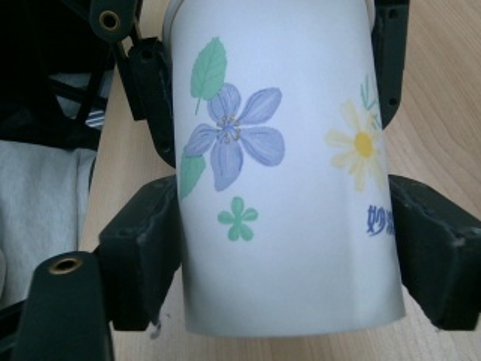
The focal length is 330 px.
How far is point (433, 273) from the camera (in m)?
0.070
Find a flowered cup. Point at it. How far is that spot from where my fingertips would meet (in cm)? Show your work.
Where the fingertips would meet: pixel (280, 199), depth ~ 11.2 cm
Flowered cup: pixel (292, 273), depth ~ 6.5 cm
Ahead = object depth - fingertip depth = 6.5 - 11.2 = -4.7 cm
Right of the fingertips ~ -0.1 cm
Down from the fingertips ~ 1.2 cm
Straight-line distance = sqrt(ahead**2 + right**2 + down**2) = sqrt((-4.7)**2 + (-0.1)**2 + 1.2**2) = 4.9 cm
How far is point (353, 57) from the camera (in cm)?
7.2
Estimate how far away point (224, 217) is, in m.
0.069
